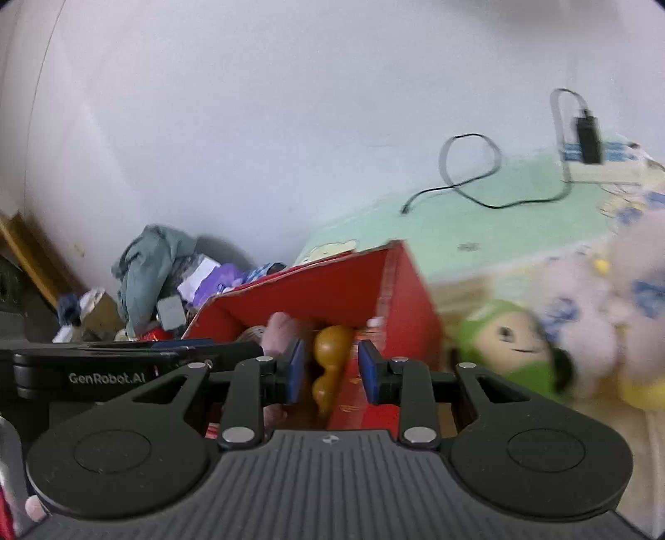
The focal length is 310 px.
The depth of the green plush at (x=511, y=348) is 7in.
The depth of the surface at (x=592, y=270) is 9in.
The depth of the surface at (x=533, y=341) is 7in.
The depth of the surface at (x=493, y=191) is 18in.
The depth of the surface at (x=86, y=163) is 34in.
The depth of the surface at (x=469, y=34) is 15in.
